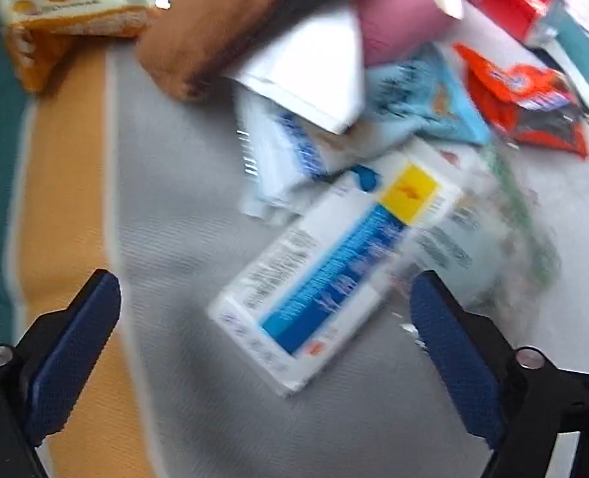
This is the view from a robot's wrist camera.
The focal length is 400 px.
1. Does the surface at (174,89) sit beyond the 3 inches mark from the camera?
Yes
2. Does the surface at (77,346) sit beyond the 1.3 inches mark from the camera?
Yes
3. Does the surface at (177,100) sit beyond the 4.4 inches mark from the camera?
Yes
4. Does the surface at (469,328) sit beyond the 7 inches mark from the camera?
No
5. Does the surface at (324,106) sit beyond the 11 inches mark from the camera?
No
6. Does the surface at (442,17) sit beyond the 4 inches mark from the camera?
Yes
